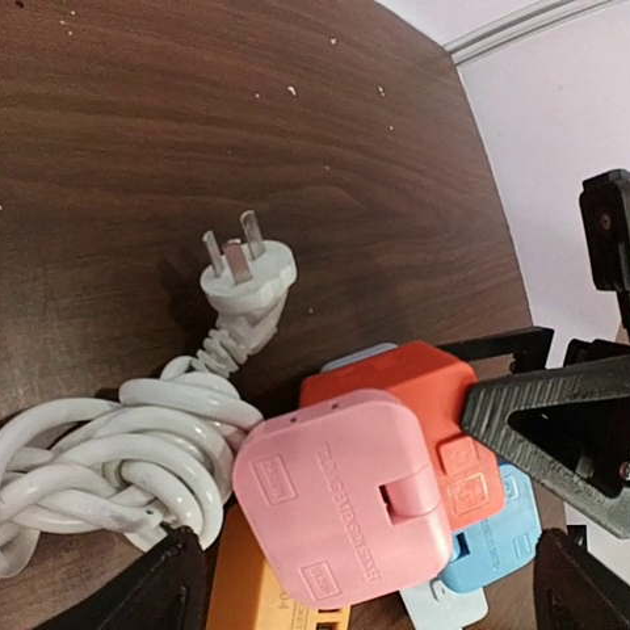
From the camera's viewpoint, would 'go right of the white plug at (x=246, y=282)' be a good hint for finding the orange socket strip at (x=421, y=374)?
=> yes
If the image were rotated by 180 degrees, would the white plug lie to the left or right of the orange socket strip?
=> right
